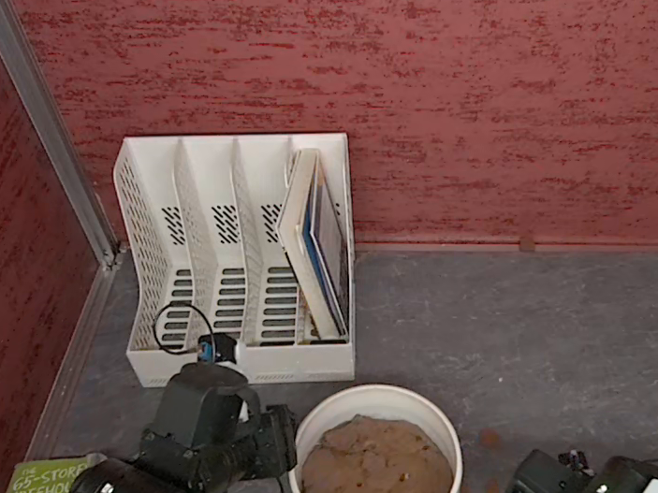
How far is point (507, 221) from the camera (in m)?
1.232
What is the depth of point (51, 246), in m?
1.087
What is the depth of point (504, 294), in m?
1.175
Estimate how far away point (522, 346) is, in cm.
110.1
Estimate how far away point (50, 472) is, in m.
0.910
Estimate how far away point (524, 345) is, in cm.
110.2
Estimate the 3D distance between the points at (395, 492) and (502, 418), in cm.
26.1
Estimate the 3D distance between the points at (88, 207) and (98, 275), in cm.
14.9
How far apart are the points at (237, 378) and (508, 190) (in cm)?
72.8
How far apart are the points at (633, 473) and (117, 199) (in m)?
0.773
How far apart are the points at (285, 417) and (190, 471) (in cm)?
15.5
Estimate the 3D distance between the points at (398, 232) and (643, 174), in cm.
43.8
